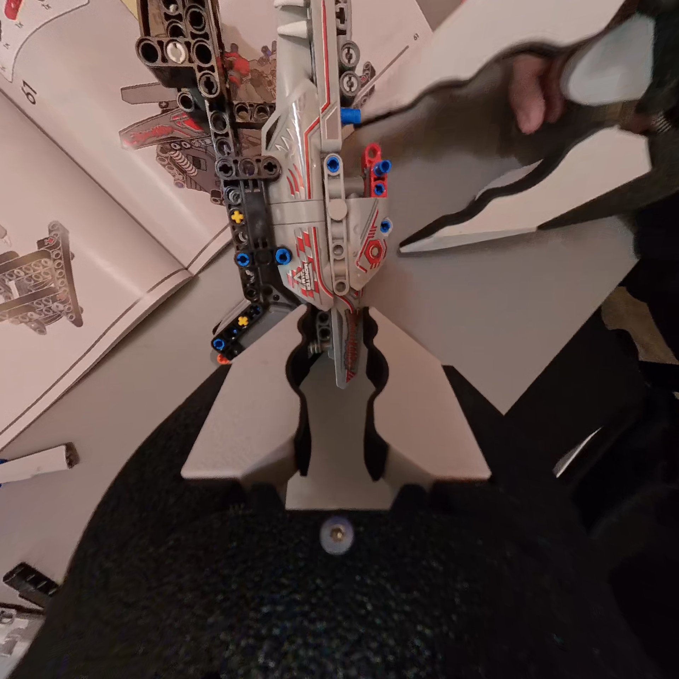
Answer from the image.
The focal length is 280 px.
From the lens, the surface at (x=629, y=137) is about 4 in away.
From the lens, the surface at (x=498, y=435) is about 3 in away.
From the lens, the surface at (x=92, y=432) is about 7 in away.
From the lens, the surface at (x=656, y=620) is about 8 in away.
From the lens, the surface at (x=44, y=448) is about 7 in away.
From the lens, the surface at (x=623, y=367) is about 10 in away.
